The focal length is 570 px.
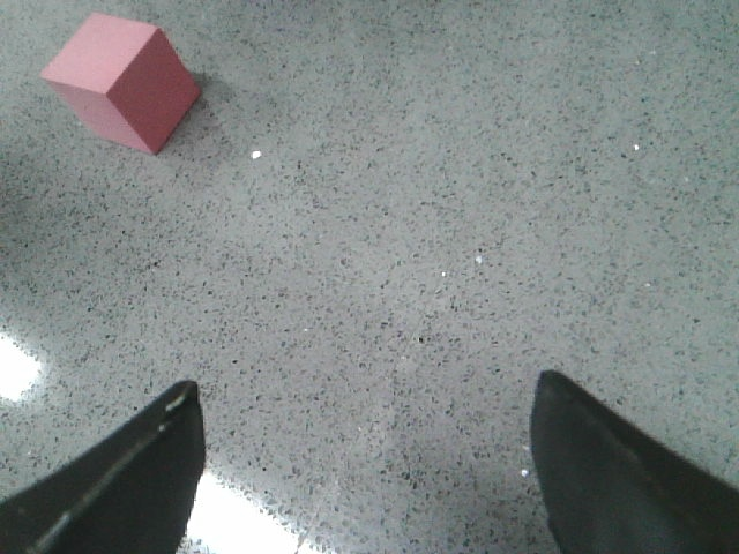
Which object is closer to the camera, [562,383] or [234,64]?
[562,383]

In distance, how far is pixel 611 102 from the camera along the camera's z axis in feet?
1.130

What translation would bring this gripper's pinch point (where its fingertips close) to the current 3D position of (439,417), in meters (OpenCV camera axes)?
(0.033, 0.043, 0.162)

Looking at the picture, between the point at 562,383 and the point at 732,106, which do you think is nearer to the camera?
the point at 562,383

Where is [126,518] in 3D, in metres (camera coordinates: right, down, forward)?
(-0.034, 0.036, 0.082)

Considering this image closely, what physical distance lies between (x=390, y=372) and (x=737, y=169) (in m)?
0.216

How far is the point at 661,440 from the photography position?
25.6cm

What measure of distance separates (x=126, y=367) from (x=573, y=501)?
0.283 meters

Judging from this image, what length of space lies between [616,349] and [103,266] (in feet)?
0.985

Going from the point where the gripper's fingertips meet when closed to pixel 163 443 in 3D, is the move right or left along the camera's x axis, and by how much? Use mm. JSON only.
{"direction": "left", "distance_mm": 36}

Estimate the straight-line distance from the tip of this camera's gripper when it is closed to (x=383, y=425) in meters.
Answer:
0.172

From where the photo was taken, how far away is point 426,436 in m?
0.275

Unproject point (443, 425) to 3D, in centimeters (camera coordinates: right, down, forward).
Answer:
(3.8, 7.8, 27.6)

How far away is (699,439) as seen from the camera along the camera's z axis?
253 millimetres

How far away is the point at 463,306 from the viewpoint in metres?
0.302

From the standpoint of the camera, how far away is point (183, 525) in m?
0.103

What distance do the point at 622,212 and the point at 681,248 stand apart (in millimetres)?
34

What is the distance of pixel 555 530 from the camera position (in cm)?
10.8

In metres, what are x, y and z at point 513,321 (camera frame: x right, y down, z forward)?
(0.076, 0.030, 0.293)

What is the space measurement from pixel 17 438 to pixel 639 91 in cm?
40.8

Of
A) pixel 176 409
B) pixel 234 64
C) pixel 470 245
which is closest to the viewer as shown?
pixel 176 409

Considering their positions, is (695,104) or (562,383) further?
(695,104)

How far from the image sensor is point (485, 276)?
1.009 ft

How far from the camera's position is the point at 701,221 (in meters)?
0.299

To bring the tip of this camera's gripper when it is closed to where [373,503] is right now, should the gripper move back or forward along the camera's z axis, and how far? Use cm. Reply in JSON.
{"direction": "forward", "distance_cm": 14.9}

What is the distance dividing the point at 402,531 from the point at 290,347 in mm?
108

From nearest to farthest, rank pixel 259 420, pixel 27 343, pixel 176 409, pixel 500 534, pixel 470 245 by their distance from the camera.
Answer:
pixel 176 409
pixel 500 534
pixel 259 420
pixel 470 245
pixel 27 343
